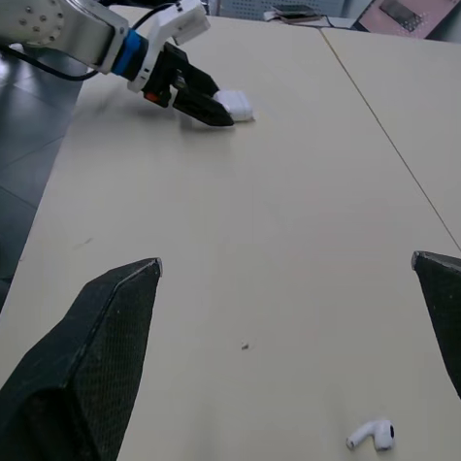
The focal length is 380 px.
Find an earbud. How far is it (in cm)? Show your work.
Position in the image: (380, 429)
Endpoints: (352, 434), (393, 434)
Size in the image = 393 - 352 = 41 px
True size ≈ 2.8 cm
Distance = focal length × true size / size in the image = 380 × 2.8 / 41 = 26.0 cm
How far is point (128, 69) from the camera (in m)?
0.391
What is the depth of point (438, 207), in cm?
41.5
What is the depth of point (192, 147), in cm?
41.3
